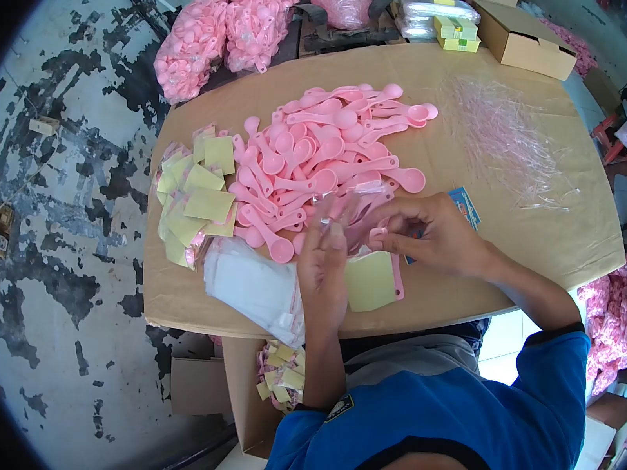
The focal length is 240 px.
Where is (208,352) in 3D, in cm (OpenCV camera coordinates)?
(-61.5, 66.9, 117.1)

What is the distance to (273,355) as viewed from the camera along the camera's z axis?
95.4cm

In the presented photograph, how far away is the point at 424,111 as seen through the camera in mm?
331

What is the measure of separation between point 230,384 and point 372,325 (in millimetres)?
700

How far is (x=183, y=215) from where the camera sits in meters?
0.376

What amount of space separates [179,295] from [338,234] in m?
0.371

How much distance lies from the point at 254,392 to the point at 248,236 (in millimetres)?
826

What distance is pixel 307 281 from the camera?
0.241 metres

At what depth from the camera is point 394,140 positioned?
367 millimetres

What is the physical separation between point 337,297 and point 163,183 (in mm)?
453

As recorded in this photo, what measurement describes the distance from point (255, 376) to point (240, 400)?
0.165 meters

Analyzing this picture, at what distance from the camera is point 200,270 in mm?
407

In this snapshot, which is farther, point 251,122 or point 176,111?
point 176,111

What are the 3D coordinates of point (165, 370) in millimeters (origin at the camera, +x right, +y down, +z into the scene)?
(-723, 643, 858)

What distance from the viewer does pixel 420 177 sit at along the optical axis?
324mm

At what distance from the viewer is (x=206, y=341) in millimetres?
1159

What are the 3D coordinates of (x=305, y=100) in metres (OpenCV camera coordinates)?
(-0.017, -0.246, 0.393)

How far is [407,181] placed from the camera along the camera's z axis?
1.078ft

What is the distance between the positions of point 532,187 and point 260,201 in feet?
1.484
